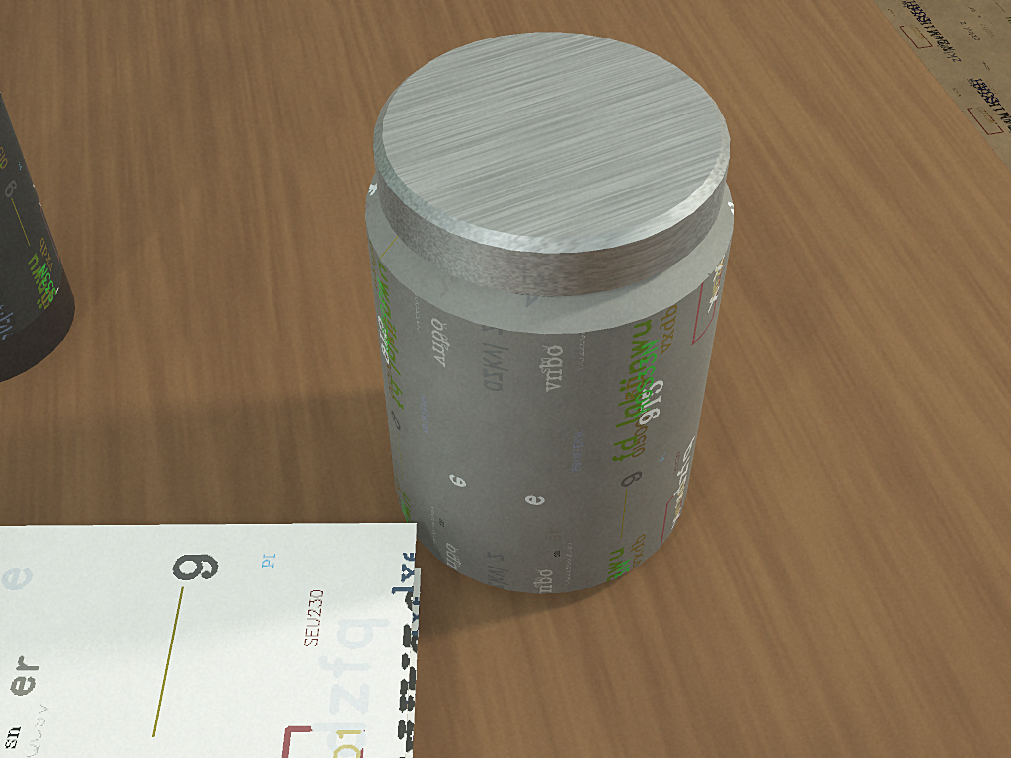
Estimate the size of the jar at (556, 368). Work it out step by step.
Real span ≈ 13.2 cm
Edges: (541, 33), (566, 591)
Span in pixels = √((566 - 541)² + (591 - 33)²) = 559 px
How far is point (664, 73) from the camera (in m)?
0.263
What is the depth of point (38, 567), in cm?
29.7
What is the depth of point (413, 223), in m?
0.240
